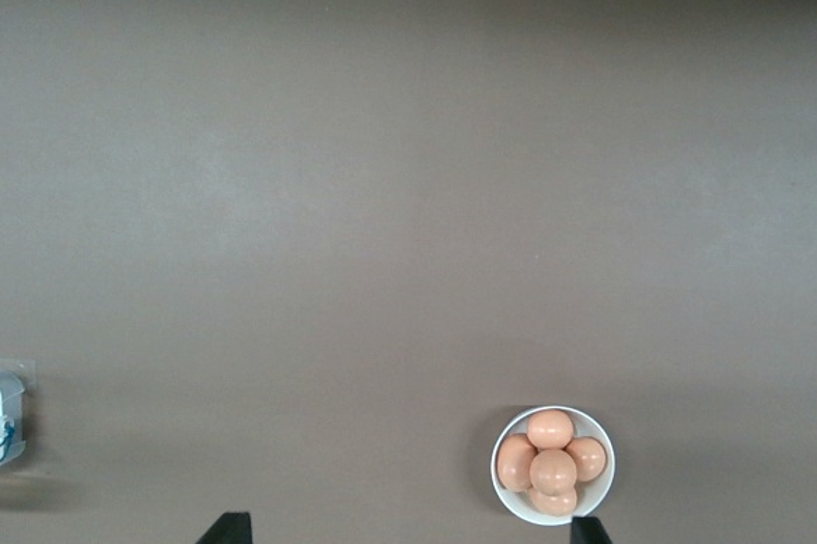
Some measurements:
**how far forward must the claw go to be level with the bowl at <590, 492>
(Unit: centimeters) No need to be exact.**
about 35 centimeters

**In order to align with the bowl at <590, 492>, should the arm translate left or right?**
right

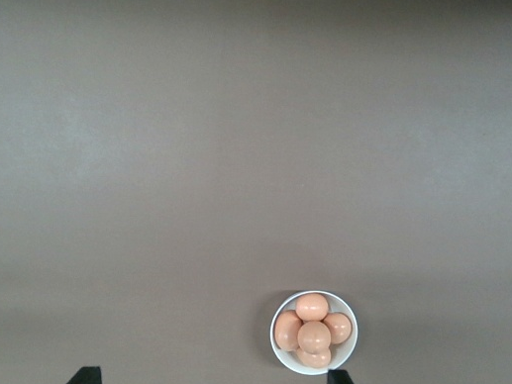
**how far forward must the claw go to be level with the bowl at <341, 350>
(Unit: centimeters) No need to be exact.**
about 35 centimeters

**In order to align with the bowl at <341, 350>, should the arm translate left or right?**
right

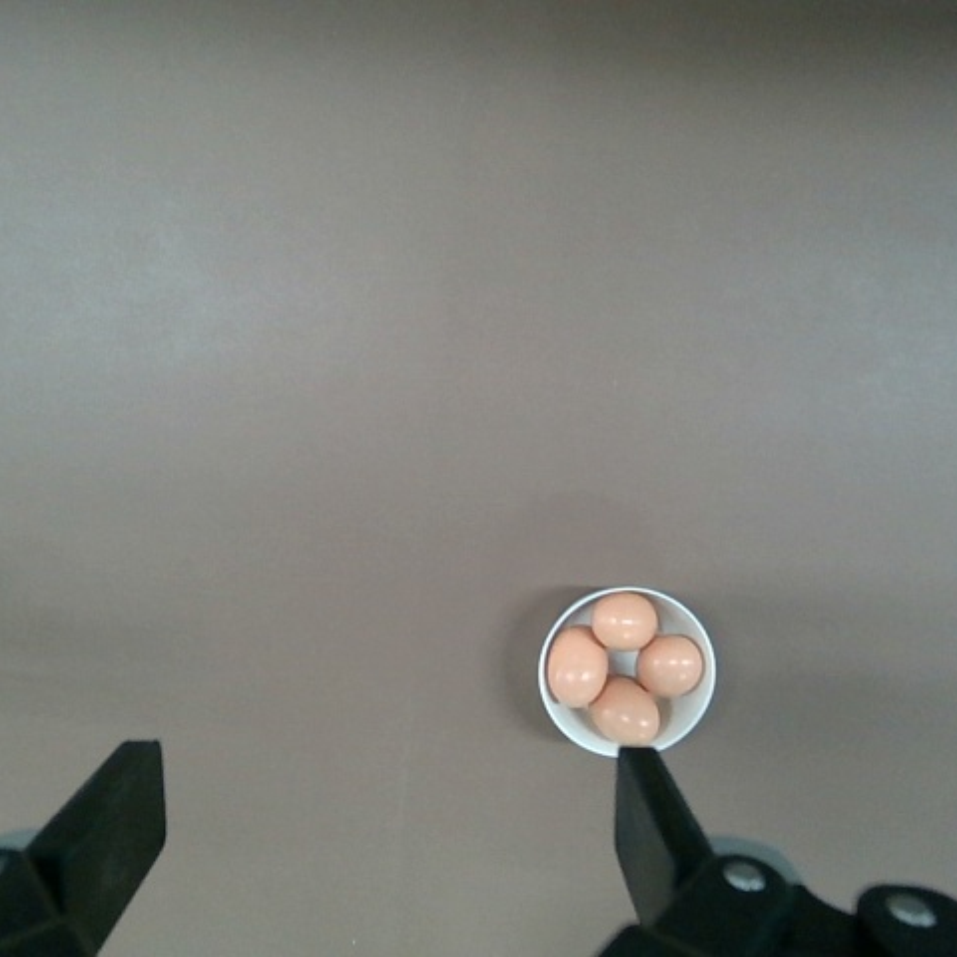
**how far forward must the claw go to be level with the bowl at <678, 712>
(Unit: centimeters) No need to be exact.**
about 35 centimeters

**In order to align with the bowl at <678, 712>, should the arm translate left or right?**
right

